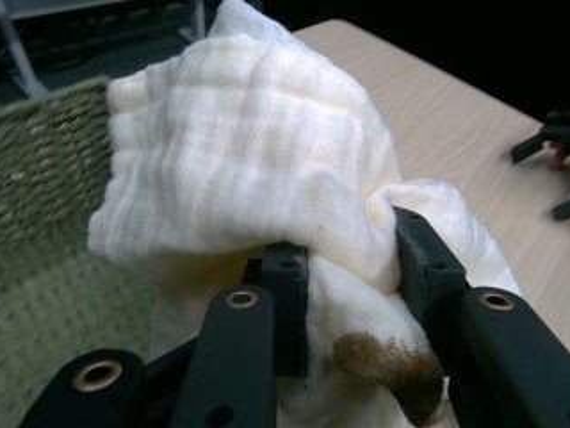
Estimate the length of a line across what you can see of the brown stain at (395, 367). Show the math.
Actual size ≈ 2.0 cm
Opposite edges: (353, 334), (439, 401)
Apparent size = √((439 − 353)² + (401 − 334)²) = 109 px
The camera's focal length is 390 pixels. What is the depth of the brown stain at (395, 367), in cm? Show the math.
Distance from the camera = focal length × actual size ÷ apparent size = 390 × 2.0 ÷ 109 = 7.2 cm
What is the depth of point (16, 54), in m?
1.352
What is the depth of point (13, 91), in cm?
145.7
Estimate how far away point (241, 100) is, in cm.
9.9
